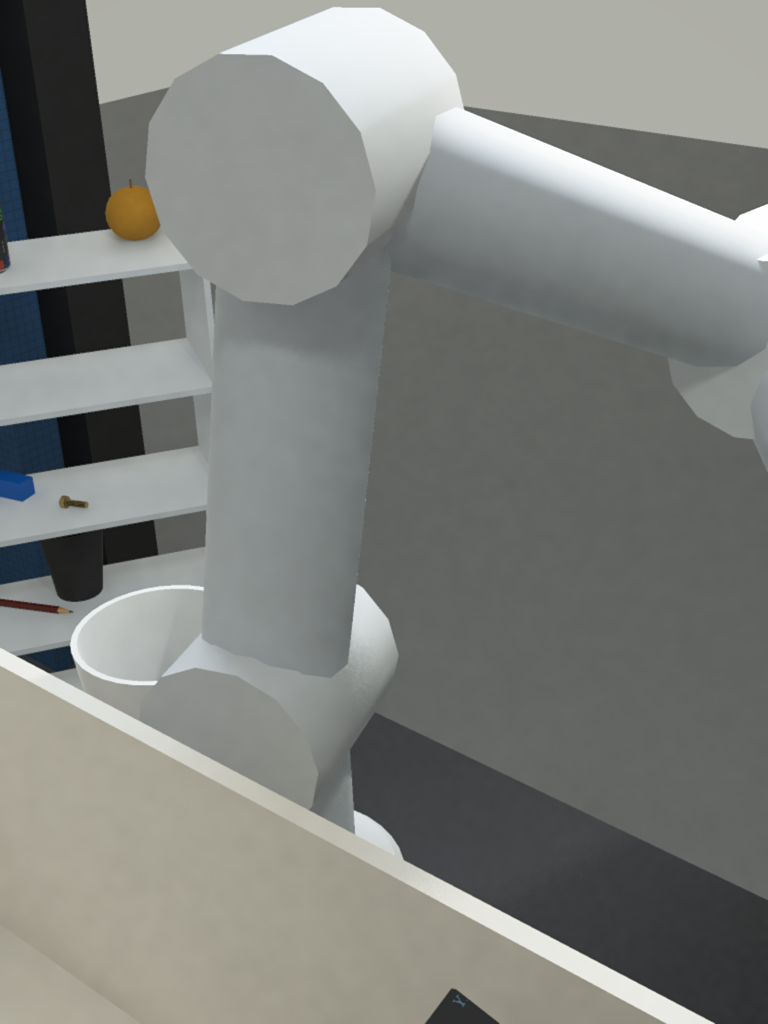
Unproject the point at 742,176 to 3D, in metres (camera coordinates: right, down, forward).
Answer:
(1.145, -1.071, 4.541)

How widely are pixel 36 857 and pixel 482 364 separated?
2.680 m

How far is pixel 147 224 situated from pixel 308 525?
1147mm

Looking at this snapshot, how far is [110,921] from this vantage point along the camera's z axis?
23.80 inches

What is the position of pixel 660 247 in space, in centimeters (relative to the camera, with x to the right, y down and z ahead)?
(10.6, -10.2, 54.7)

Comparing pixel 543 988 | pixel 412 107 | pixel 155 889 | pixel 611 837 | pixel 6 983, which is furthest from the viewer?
pixel 611 837

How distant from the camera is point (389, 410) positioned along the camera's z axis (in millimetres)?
3028

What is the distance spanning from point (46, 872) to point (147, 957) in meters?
0.065

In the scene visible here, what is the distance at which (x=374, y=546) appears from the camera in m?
2.509

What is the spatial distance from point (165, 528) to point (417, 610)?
0.551 meters

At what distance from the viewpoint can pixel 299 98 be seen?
43.7 centimetres

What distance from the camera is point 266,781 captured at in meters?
0.577

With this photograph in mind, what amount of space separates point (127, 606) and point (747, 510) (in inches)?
78.79

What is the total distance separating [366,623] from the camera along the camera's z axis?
61.7 centimetres

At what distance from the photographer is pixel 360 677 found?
602 mm

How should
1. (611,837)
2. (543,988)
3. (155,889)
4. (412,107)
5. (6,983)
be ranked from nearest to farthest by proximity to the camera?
(543,988) → (412,107) → (155,889) → (6,983) → (611,837)

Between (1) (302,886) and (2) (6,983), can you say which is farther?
(2) (6,983)

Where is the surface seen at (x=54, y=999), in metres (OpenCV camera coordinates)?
(-0.148, 0.219, 0.639)

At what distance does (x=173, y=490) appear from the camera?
1728mm

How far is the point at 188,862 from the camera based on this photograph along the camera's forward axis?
542mm

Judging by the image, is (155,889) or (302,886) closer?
(302,886)

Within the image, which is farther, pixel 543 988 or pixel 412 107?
pixel 412 107

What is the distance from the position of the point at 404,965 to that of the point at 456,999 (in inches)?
7.47
